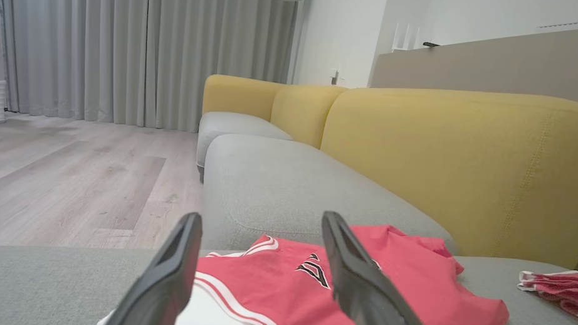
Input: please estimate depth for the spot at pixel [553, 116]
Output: 680 mm
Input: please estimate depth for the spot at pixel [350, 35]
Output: 2245 mm
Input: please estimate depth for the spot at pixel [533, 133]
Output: 686 mm
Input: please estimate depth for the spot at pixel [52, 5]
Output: 2908 mm
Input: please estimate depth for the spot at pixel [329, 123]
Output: 1664 mm
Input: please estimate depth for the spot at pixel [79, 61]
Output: 3070 mm
